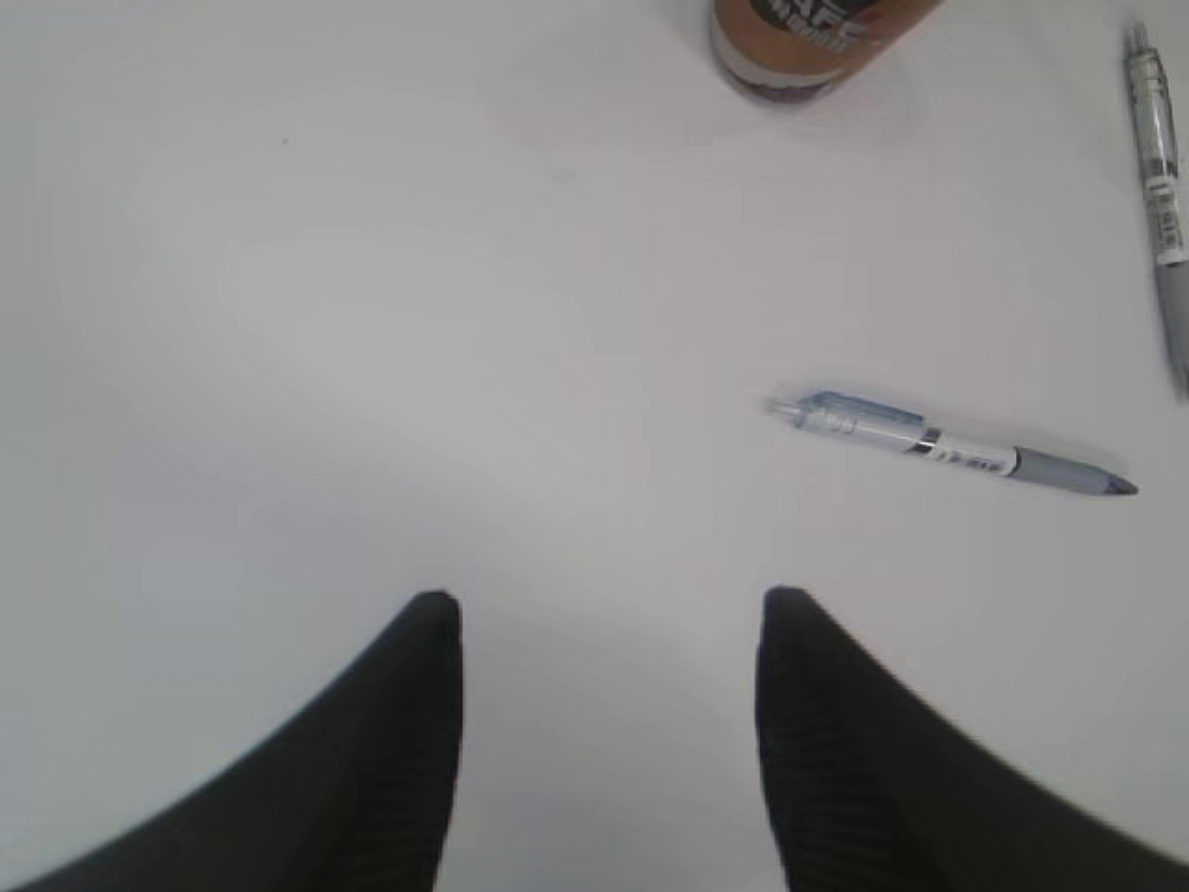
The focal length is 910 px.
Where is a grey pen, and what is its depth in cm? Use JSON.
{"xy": [952, 443], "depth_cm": 31.7}
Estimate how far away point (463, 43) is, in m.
0.293
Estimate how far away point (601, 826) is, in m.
0.295
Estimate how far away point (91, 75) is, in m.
0.270
